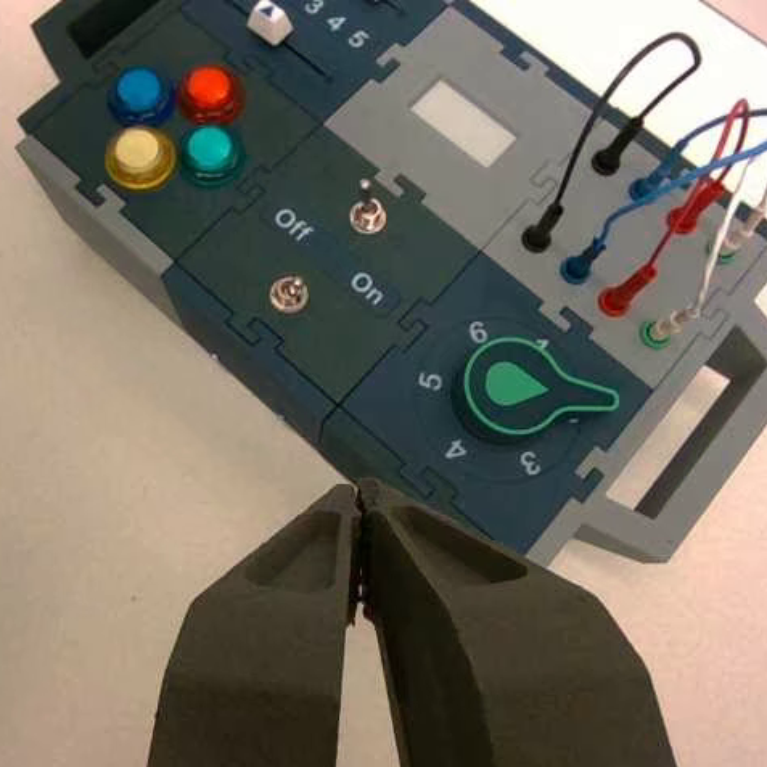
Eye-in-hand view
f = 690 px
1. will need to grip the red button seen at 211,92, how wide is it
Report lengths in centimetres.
2.9cm
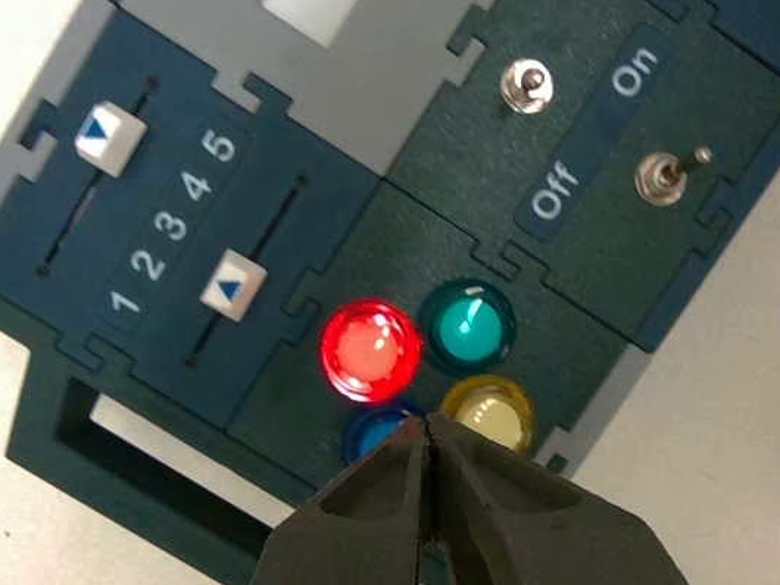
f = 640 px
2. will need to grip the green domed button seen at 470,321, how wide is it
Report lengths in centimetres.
2.1cm
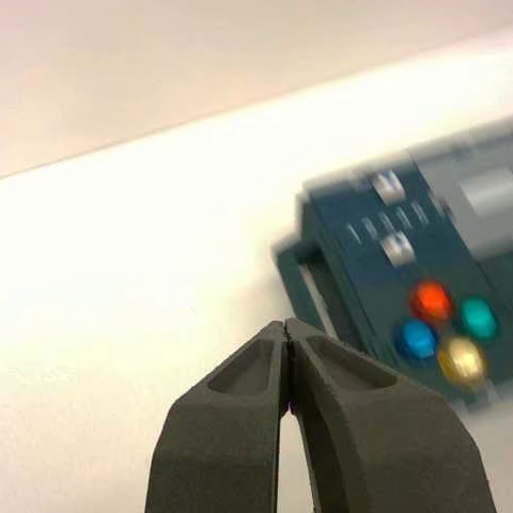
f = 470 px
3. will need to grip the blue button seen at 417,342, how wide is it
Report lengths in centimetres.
2.5cm
